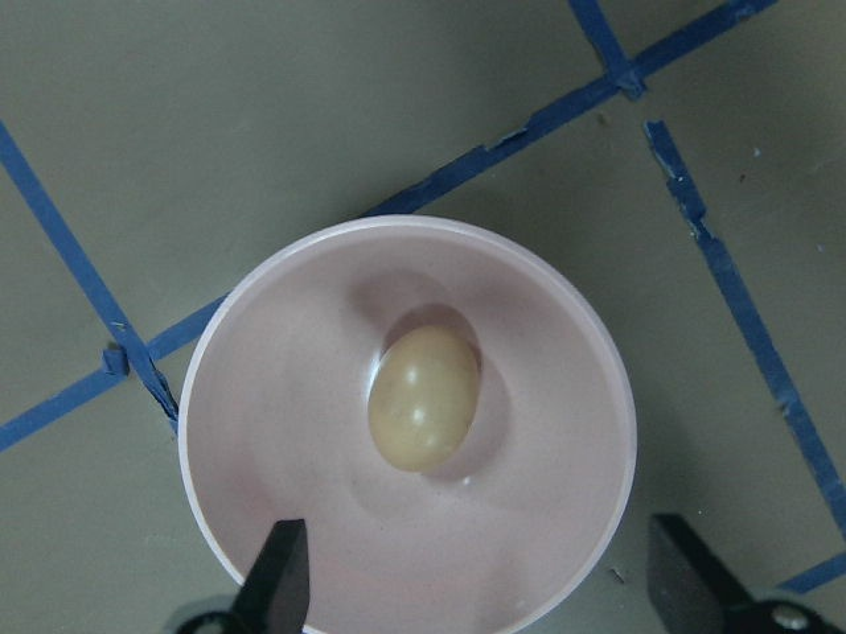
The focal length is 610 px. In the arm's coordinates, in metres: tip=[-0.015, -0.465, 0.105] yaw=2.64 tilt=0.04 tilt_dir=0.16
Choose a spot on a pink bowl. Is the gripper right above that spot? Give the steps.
Pink bowl: pixel (473, 544)
Spot straight below the gripper: (466, 448)
Offset right in the picture ≈ 0.003 m
Offset up in the picture ≈ -0.041 m
Picture right, in the arm's axes = (cos(yaw), sin(yaw)) = (cos(2.64), sin(2.64)) = (-0.877, 0.481)
Picture up, in the arm's axes = (-sin(yaw), cos(yaw)) = (-0.481, -0.877)
Move = offset right × picture right + offset up × picture up = 0.003 × (-0.877, 0.481) + (-0.041) × (-0.481, -0.877) = (0.017, 0.037) m
New position = tip + move = (-0.015, -0.465) + (0.017, 0.037) = (0.002, -0.428) m
Distance to move = √(0.017² + 0.037²) = 0.041 m
Lined up (within 0.02 m)? 0.041 ≥ 0.02, so no
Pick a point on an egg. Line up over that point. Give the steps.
Egg: pixel (424, 392)
Spot straight below the gripper: (466, 448)
Offset right in the picture ≈ -0.015 m
Offset up in the picture ≈ 0.023 m
Picture right, in the arm's axes = (cos(yaw), sin(yaw)) = (cos(2.64), sin(2.64)) = (-0.877, 0.481)
Picture up, in the arm's axes = (-sin(yaw), cos(yaw)) = (-0.481, -0.877)
Move = offset right × picture right + offset up × picture up = -0.015 × (-0.877, 0.481) + 0.023 × (-0.481, -0.877) = (0.002, -0.027) m
New position = tip + move = (-0.015, -0.465) + (0.002, -0.027) = (-0.013, -0.492) m
Distance to move = √(0.002² + (-0.027)²) = 0.027 m
Lined up before moving (within 0.02 m)? 0.027 ≥ 0.02, so no
